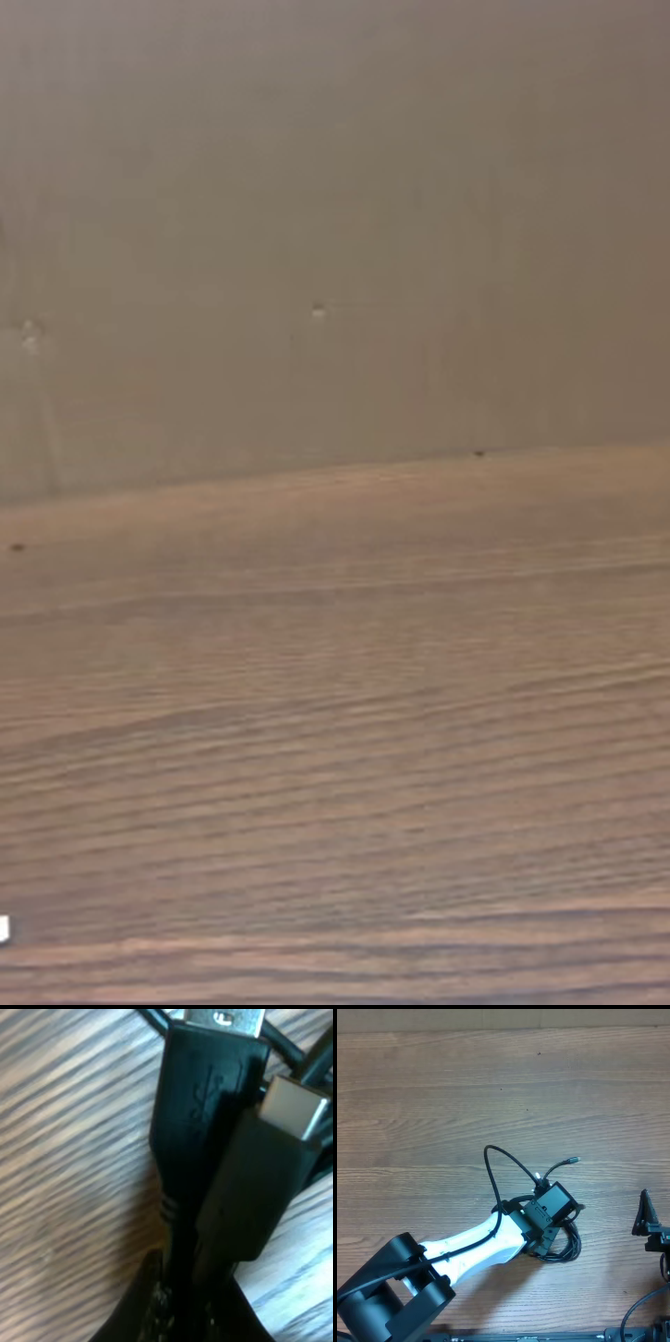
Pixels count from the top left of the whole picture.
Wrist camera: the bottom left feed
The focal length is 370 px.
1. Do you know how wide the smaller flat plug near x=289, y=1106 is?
Approx. 1.3 cm
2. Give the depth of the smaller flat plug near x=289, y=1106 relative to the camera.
Approx. 6.0 cm
